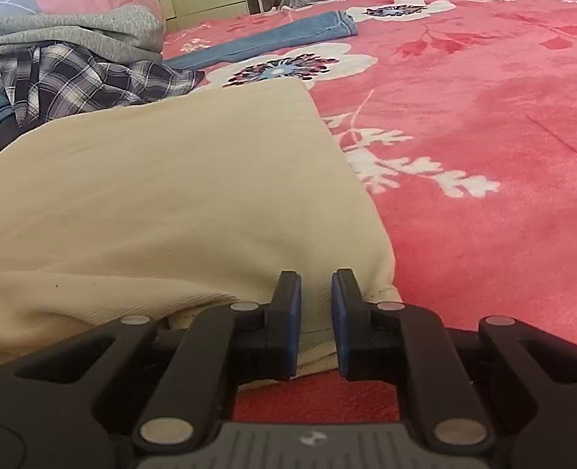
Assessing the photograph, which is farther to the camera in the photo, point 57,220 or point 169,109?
point 169,109

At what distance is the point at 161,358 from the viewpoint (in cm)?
8.7

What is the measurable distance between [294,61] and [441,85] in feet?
0.811

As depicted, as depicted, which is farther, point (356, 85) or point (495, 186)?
point (356, 85)

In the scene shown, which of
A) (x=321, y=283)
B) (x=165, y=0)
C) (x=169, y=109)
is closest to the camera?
(x=321, y=283)

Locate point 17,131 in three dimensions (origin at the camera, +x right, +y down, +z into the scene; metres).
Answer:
(-0.310, -0.107, 0.499)

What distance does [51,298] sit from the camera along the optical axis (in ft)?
0.462

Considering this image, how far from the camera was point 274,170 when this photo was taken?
207 millimetres

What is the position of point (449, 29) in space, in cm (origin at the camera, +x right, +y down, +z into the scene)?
(22.1, -27.8, 61.7)

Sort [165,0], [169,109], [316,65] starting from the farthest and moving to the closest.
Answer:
1. [165,0]
2. [316,65]
3. [169,109]

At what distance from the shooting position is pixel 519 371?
7.1cm

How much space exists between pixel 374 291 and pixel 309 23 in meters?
0.692

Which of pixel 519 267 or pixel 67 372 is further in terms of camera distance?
pixel 519 267

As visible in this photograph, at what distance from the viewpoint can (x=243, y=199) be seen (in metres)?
0.186

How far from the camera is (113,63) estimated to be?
59.0 centimetres

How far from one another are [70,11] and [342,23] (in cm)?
60.9

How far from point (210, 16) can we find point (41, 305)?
2323 mm

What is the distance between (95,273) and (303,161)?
0.100 meters

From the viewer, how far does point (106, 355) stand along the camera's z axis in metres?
0.078

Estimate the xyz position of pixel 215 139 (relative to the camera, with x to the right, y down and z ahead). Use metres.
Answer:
(-0.036, -0.046, 0.241)

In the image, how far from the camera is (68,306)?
138 millimetres

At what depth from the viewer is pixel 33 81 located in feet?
1.688

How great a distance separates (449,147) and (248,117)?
11.9 cm
